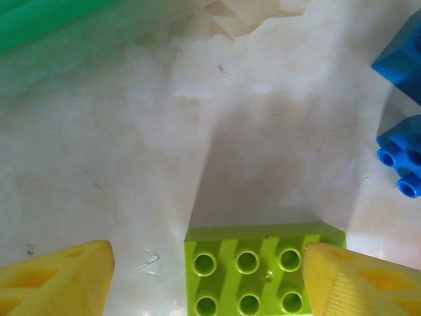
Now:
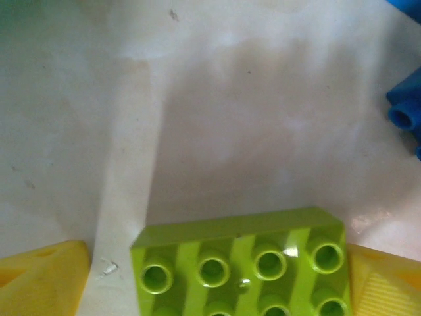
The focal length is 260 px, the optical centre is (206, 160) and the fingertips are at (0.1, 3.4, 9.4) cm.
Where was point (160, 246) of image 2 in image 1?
[208, 241]
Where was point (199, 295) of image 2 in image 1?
[234, 281]
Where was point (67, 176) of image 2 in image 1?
[128, 181]
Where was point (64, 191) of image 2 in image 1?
[124, 194]
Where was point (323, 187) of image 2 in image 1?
[325, 206]
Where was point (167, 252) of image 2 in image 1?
[212, 246]
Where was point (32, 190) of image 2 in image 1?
[98, 190]
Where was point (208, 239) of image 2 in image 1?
[244, 238]
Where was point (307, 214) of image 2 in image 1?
[317, 225]
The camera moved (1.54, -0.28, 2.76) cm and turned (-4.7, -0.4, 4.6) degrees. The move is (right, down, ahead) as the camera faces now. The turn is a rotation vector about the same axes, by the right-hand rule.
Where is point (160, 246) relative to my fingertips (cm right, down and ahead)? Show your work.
In image 1: (208, 241)
Lens distortion: small
Without the rotation = (208, 241) rotated by (4.7, 0.4, -4.6) degrees = (215, 218)
Disparity in x = 215 − 160 = 55 px
Pixels from centre = 215 − 206 = 9 px
Depth = (focal length × move right − pixels from centre × move ahead) / disparity = (260 × 1.54 − 9 × 2.76) / 55 = (400.4 − 24.84) / 55 = 375.56 / 55 = 6.8 cm
Right of the camera = (x − centre x) × depth / focal length = (160 − 206) × 6.8 / 260 = -1.2 cm
Down from the camera = (y − centre y) × depth / focal length = (246 − 160) × 6.8 / 260 = 2.2 cm
Offset = (right, down, depth) − fingertips = (-1.2, 2.2, 6.8) − (0.1, 3.4, 9.4) = (-1.3, -1.2, -2.6) cm
Is that point where the fingertips would close? no
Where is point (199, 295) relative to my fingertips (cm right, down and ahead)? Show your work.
In image 1: (234, 281)
Lens distortion: small
Without the rotation = (234, 281) rotated by (4.7, 0.4, -4.6) degrees = (243, 253)
Disparity in x = 243 − 199 = 44 px
Pixels from centre = 243 − 206 = 37 px
Depth = (focal length × move right − pixels from centre × move ahead) / disparity = (260 × 1.54 − 37 × 2.76) / 44 = (400.4 − 102.12) / 44 = 298.28 / 44 = 6.8 cm
Right of the camera = (x − centre x) × depth / focal length = (199 − 206) × 6.8 / 260 = -0.2 cm
Down from the camera = (y − centre y) × depth / focal length = (295 − 160) × 6.8 / 260 = 3.5 cm
Offset = (right, down, depth) − fingertips = (-0.2, 3.5, 6.8) − (0.1, 3.4, 9.4) = (-0.3, 0.1, -2.6) cm
Is that point where the fingertips would close? maybe
